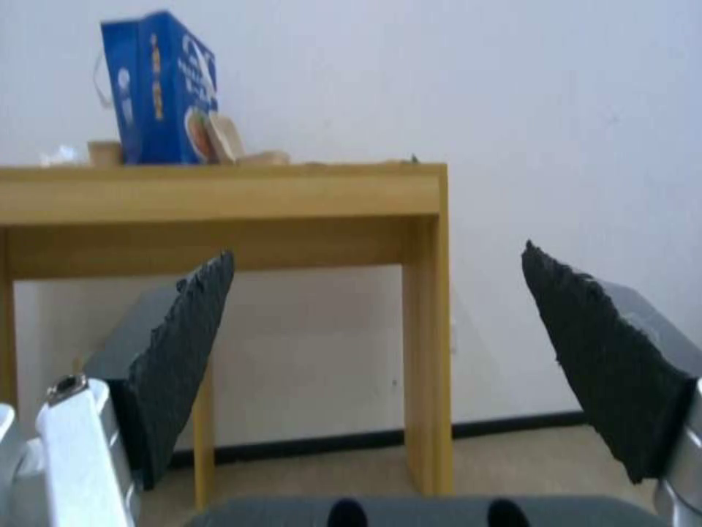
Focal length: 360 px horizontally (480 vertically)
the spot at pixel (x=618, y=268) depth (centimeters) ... 153
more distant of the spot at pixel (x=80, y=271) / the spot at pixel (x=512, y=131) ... spot at pixel (x=512, y=131)
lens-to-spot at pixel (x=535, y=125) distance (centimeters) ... 147
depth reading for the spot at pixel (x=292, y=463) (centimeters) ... 133
